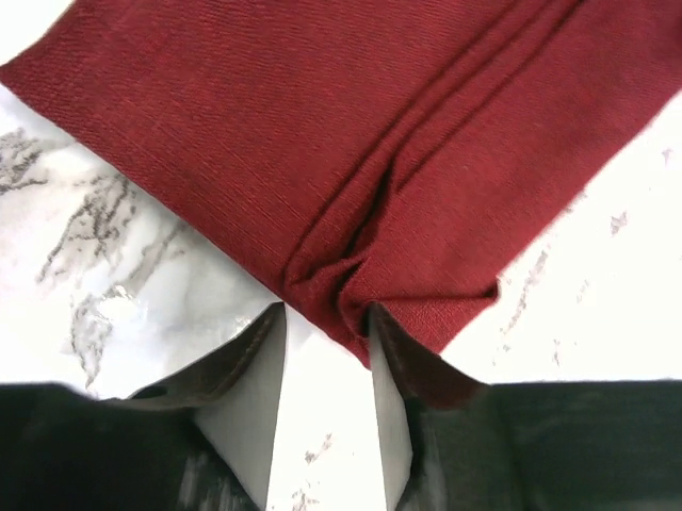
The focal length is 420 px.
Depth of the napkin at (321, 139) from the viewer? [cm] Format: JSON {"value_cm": 14.1}
